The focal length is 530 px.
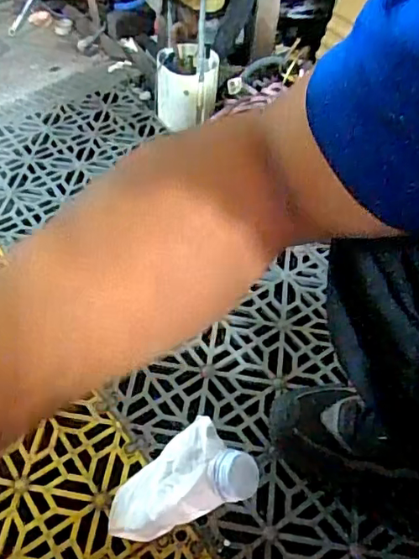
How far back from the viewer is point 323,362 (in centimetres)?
71.1

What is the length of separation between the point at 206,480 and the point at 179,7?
0.775 metres

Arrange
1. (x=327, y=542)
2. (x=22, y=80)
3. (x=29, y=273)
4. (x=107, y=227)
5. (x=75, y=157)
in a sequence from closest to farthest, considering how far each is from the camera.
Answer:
(x=29, y=273) < (x=107, y=227) < (x=327, y=542) < (x=75, y=157) < (x=22, y=80)

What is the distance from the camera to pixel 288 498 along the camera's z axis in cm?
59.0

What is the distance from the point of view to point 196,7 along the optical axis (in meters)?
0.852

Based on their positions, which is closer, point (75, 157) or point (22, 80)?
point (75, 157)

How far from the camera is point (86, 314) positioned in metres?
0.188

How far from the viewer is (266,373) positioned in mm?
711

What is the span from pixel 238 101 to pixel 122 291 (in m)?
0.856

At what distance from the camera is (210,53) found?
93.5 centimetres

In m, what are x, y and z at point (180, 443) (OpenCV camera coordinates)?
(-0.027, 0.155, 0.494)

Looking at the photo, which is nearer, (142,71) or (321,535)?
(321,535)

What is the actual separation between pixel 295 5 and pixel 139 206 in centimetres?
106.3

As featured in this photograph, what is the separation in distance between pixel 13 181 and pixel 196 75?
359mm

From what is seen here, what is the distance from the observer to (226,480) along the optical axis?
0.409 m

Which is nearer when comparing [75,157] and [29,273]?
[29,273]

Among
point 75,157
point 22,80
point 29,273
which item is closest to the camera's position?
point 29,273

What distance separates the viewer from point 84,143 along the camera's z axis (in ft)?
3.209

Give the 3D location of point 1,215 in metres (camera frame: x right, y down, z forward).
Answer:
(-0.336, -0.103, 0.850)

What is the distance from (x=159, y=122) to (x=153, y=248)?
847 mm

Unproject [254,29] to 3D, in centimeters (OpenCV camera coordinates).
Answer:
(8.7, -49.2, 109.9)

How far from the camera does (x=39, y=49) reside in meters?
1.230

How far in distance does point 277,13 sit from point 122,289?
42.16 inches
